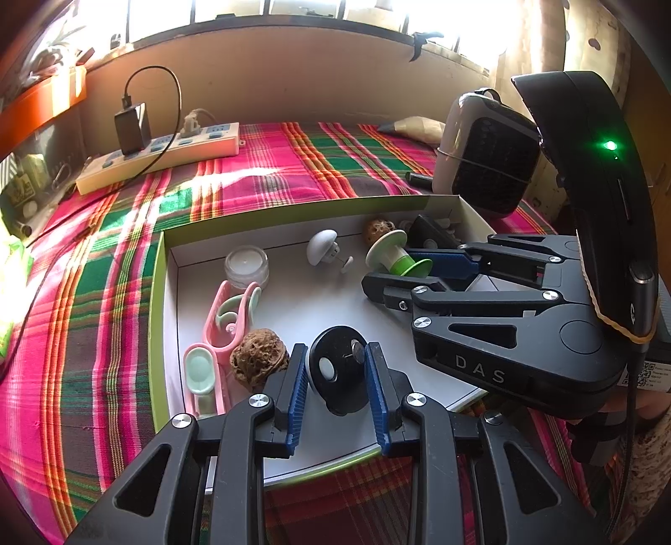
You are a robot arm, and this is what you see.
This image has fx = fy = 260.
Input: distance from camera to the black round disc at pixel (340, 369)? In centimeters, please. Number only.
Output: 10.8
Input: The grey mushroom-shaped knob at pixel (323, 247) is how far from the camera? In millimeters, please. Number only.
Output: 159
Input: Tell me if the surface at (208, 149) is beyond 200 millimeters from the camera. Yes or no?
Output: Yes
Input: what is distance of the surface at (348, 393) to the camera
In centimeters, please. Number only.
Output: 10.7
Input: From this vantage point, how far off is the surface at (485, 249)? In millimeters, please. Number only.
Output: 138
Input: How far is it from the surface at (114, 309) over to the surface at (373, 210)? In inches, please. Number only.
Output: 8.0
